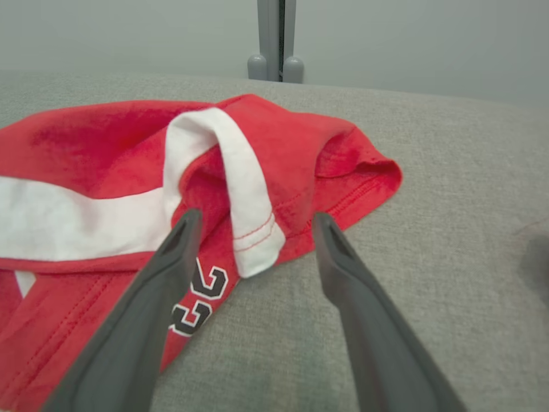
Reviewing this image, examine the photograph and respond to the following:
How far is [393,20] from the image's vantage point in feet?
1.412

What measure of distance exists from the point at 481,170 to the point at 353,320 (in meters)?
0.185

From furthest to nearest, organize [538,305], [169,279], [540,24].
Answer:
1. [540,24]
2. [538,305]
3. [169,279]

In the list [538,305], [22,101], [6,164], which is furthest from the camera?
[22,101]

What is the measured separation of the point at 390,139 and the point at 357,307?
0.582 ft

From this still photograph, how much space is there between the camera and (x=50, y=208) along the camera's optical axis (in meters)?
0.127

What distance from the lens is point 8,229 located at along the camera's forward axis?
11.7 centimetres

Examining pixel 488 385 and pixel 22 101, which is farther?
pixel 22 101

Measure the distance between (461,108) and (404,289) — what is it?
0.654 ft

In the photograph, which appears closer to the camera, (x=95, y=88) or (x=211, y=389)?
(x=211, y=389)

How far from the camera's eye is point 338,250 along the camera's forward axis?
0.086m

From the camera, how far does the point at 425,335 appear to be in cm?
13.4

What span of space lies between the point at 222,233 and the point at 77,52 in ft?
2.261

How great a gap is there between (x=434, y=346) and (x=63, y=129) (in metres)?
0.209

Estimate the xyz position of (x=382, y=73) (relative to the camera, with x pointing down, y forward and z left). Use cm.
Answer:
(-23.7, 50.3, -19.2)

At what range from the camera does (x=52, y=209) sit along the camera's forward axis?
12.7 centimetres

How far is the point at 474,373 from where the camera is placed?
125 mm

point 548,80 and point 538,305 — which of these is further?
point 548,80

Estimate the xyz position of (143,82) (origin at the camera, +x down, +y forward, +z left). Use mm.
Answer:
(-125, 271, 132)

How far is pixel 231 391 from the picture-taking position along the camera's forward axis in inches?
4.68

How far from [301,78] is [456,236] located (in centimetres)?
45.6

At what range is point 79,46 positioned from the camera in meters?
0.559

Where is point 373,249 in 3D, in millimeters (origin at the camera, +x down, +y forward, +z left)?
(24, 158, -55)
